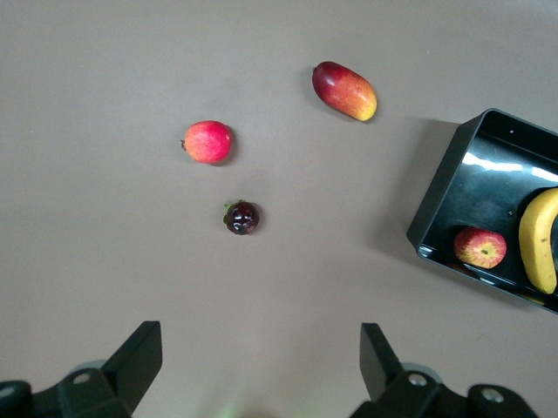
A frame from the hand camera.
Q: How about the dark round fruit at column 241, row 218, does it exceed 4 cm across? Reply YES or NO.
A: YES
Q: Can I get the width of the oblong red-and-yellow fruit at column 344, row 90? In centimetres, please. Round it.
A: roughly 6 cm
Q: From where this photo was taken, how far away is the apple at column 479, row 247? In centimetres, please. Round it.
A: Estimated at 54 cm.
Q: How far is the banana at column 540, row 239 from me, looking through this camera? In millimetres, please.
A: Roughly 552 mm from the viewpoint.
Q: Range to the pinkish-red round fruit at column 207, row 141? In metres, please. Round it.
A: About 0.56 m from the camera.
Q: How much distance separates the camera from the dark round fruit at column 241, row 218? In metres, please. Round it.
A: Close to 0.59 m.
